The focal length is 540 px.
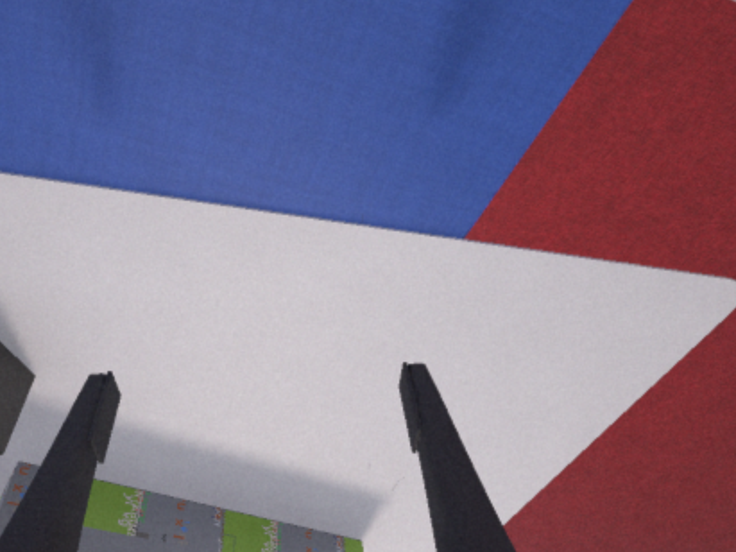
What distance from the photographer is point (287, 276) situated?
158 millimetres

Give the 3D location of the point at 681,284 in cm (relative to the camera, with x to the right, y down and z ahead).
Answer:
(9.5, 0.3, 18.0)

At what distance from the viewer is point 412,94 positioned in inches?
4.96

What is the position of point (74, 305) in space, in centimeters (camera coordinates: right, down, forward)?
(-9.0, 0.9, 15.5)

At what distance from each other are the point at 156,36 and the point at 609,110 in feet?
3.04

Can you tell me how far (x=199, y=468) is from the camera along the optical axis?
229 millimetres

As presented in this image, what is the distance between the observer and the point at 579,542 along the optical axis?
216.6cm

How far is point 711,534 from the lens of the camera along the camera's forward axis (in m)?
2.21

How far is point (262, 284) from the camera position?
0.16 m

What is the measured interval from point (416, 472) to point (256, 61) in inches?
7.67

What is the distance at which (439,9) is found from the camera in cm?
11.4

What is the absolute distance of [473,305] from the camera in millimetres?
176

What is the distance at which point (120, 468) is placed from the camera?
0.730ft

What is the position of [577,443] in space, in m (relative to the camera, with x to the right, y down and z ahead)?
(0.088, 0.072, 0.243)

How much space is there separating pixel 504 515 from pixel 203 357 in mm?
192
